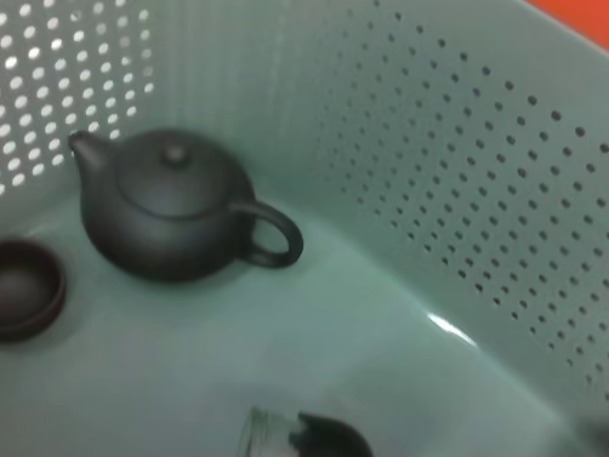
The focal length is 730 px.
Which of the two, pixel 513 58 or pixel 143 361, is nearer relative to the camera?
pixel 513 58

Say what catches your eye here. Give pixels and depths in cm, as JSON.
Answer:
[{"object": "dark teapot", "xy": [172, 211], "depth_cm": 32.5}, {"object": "small dark cup", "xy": [7, 290], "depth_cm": 33.3}]

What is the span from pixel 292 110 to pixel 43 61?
11.0 centimetres

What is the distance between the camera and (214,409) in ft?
1.056

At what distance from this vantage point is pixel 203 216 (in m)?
0.329

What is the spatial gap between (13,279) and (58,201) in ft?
0.154

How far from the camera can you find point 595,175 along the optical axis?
266 millimetres

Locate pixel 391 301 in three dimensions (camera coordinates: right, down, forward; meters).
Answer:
(0.044, 0.037, 0.368)

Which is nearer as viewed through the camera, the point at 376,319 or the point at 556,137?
the point at 556,137

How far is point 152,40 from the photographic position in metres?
0.339

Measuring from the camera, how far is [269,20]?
12.65 inches

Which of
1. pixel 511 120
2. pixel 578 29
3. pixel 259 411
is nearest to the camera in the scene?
pixel 578 29

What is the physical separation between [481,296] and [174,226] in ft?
0.475

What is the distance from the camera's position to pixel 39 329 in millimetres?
325

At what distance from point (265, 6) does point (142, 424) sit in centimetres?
18.6

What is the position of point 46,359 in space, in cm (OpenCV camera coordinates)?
(-11.2, 5.7, 32.4)

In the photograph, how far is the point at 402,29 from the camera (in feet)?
0.927

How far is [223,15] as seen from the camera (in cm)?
33.0
